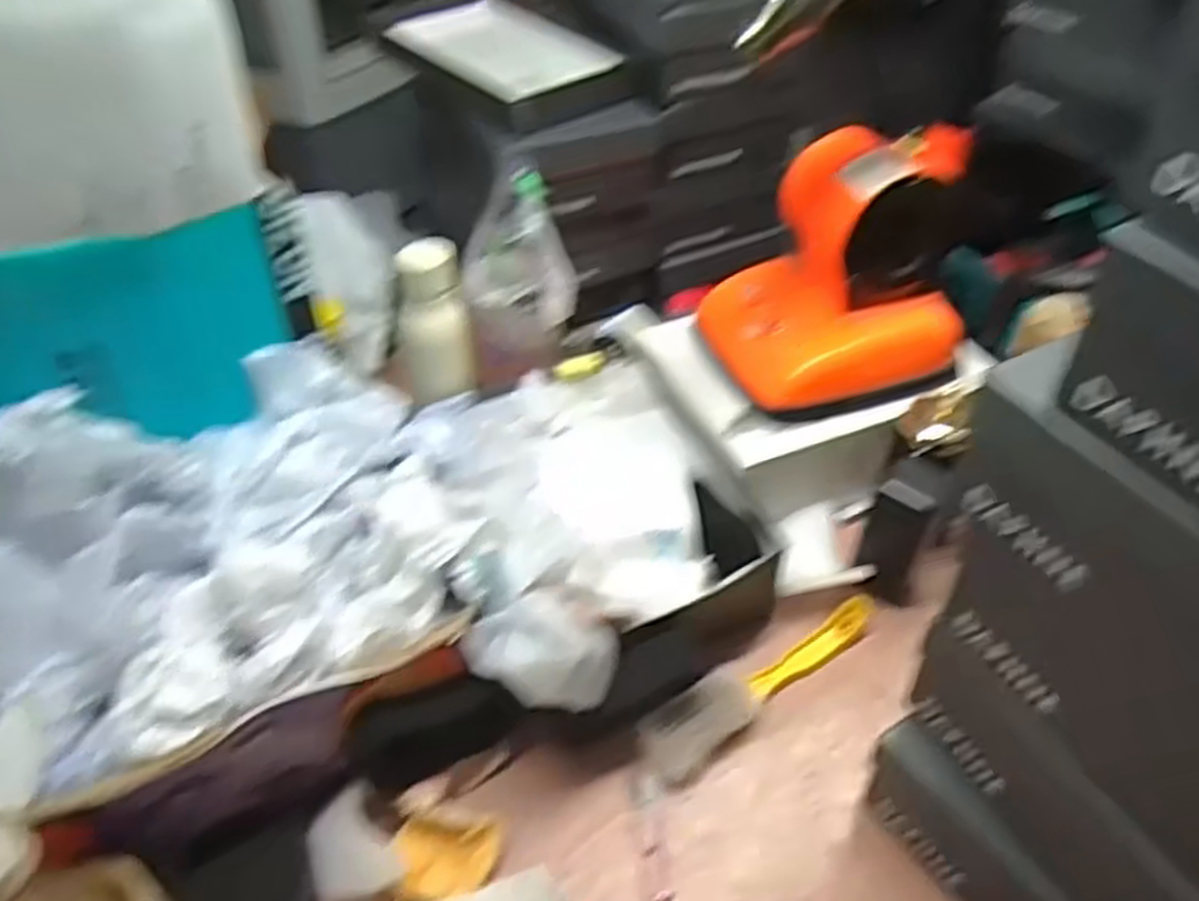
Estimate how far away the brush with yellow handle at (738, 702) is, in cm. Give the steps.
Opposite edges: (636, 780), (859, 593)
Real size ≈ 23.9 cm
Size in pixels = sqrt((859 - 636)^2 + (780 - 593)^2) = 291 px
Focal length ≈ 930 px
Distance = focal length * real size / size in pixels = 930 * 23.9 / 291 = 76.4 cm
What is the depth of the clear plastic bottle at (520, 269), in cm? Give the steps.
Opposite edges: (498, 173), (558, 343)
Real size ≈ 17.7 cm
Size in pixels = sqrt((558 - 498)^2 + (343 - 173)^2) = 180 px
Distance = focal length * real size / size in pixels = 930 * 17.7 / 180 = 91.5 cm
